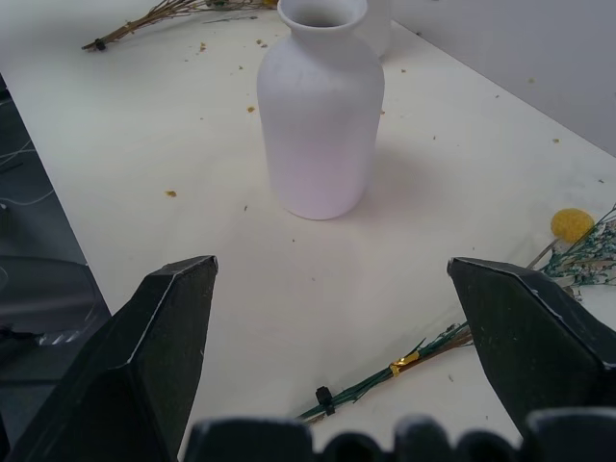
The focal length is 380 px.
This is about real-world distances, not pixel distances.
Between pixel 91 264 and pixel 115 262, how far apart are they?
1.6 cm

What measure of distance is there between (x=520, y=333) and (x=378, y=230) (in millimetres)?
208

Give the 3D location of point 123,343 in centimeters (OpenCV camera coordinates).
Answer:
(-2.9, 1.8, 6.0)

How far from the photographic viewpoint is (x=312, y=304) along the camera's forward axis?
24.8 centimetres

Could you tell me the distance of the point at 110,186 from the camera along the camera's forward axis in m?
0.301

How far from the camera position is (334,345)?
0.233 meters

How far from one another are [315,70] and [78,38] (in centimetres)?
36.8

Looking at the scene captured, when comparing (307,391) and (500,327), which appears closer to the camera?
(500,327)

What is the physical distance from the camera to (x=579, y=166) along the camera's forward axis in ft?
1.044

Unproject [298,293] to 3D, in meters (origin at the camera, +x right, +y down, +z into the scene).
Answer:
(-0.003, 0.042, 0.253)

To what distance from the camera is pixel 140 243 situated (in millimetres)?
272

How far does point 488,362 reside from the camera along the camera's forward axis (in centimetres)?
8.5

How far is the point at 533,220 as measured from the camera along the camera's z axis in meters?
0.285

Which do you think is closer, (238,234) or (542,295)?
(542,295)

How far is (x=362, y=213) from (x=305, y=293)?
78 millimetres

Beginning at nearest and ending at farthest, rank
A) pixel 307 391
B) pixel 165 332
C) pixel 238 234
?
pixel 165 332 → pixel 307 391 → pixel 238 234

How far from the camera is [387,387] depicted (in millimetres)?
219

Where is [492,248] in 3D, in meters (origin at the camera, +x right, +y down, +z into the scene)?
(0.135, 0.014, 0.271)

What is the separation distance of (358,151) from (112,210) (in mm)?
190

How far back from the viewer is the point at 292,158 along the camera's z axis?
23.8 centimetres

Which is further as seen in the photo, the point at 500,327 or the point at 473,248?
the point at 473,248

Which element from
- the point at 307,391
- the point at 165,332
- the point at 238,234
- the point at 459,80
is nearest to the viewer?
the point at 165,332
